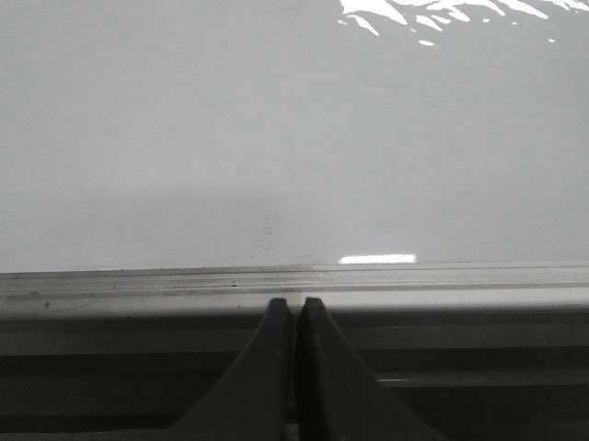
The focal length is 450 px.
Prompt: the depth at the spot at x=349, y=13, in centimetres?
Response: That's 20.0 cm.

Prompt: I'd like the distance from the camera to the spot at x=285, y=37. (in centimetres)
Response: Approximately 20.0 cm.

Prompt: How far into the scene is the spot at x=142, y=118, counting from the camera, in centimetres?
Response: About 19.9 cm.

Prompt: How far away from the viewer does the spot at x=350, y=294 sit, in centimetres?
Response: It's roughly 18.6 cm from the lens.

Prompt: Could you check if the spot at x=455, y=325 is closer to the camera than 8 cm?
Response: No.

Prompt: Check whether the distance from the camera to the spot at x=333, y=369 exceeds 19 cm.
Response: No.

